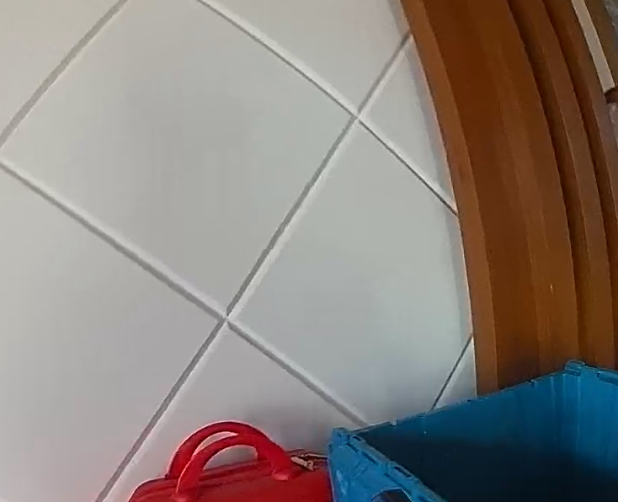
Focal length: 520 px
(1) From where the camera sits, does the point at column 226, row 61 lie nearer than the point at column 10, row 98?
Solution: No
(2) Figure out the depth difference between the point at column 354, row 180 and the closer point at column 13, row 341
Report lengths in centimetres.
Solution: 24.9
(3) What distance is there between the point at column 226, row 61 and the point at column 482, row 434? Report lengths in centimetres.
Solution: 65.8
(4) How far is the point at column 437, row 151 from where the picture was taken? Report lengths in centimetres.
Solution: 94.7
